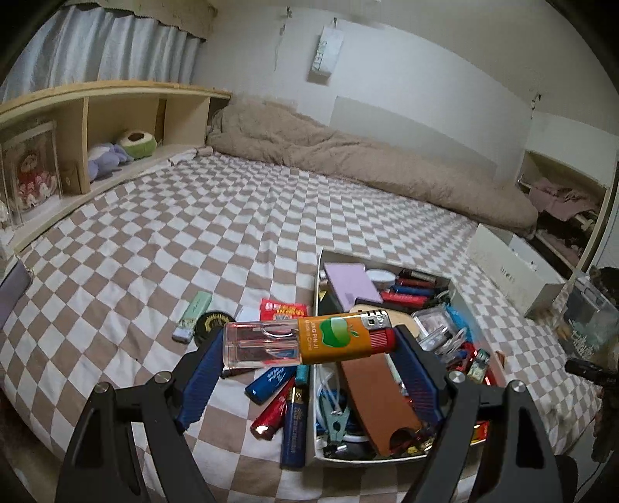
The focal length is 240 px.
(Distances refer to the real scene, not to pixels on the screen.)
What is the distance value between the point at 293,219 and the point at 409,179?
71.9 centimetres

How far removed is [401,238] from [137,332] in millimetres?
637

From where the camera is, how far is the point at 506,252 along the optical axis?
0.497m

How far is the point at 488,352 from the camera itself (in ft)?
0.827

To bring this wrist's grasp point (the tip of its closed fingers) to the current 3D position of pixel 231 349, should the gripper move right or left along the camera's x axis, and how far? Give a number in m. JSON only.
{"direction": "left", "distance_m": 0.033}

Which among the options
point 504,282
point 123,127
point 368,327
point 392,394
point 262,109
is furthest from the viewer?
point 262,109

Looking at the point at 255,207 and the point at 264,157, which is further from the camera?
the point at 264,157

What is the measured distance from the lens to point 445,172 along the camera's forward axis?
0.988 m

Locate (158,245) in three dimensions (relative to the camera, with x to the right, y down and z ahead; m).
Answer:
(-0.257, -0.035, 0.353)

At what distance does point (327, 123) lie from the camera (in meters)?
1.164

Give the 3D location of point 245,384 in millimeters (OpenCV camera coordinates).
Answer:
(-63, 122, 217)

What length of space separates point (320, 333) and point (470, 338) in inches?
13.19

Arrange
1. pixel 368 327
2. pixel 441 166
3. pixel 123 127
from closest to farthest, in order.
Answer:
pixel 368 327 < pixel 123 127 < pixel 441 166

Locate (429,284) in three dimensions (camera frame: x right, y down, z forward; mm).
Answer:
(215, 33, 379)

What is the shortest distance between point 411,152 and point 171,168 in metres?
1.143

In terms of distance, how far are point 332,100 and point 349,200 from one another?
0.763m

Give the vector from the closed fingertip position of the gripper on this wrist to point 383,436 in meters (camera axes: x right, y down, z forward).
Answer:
(0.063, 0.106, 0.020)

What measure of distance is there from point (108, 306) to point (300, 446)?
0.277 meters

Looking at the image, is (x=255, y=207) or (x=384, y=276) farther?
(x=255, y=207)

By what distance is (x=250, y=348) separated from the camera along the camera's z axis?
0.096 meters

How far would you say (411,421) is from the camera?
15.9 centimetres

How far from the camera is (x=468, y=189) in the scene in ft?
3.163

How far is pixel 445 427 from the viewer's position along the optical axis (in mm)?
44

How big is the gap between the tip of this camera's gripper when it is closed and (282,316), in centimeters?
17.5

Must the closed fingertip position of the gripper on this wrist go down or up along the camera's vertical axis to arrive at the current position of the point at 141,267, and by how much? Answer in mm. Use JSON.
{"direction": "up", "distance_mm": 32}

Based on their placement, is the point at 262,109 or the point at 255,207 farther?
the point at 262,109

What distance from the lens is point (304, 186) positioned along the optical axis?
2.650ft
